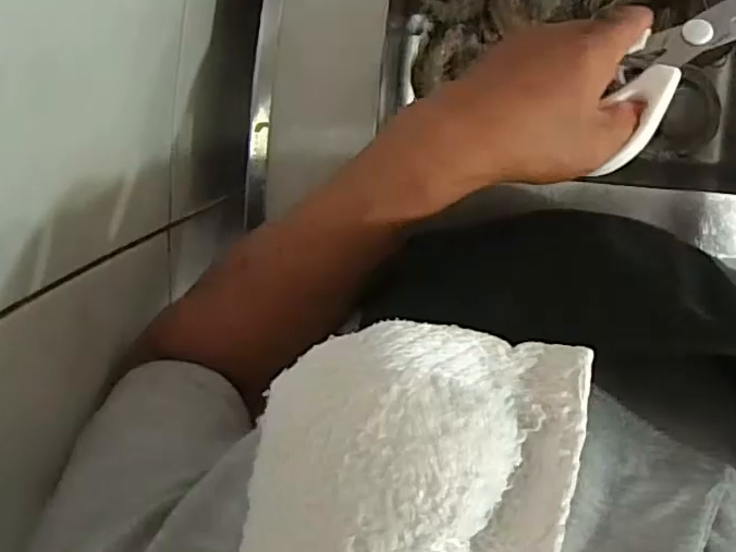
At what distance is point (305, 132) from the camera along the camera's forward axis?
18.05 inches

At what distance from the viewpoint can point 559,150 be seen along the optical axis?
0.30m

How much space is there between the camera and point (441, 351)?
0.611 ft

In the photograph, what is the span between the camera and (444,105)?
306 mm

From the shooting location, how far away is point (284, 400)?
0.595ft

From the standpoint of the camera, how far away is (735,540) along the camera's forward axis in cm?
17.6

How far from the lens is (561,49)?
304mm
